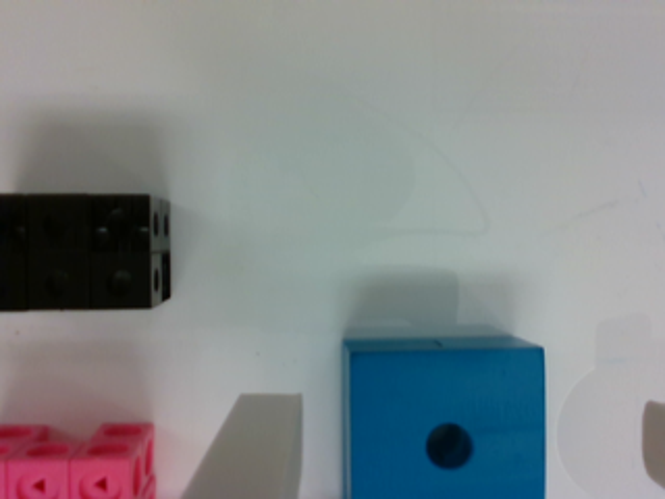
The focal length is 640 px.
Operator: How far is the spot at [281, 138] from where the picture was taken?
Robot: 25 centimeters
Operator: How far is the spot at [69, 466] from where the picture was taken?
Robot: 21 centimeters
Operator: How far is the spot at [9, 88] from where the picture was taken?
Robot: 24 centimeters
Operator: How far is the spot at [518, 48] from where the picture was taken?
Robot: 25 centimeters
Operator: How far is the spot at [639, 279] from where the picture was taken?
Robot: 26 centimeters
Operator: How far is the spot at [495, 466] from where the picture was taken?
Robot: 23 centimeters
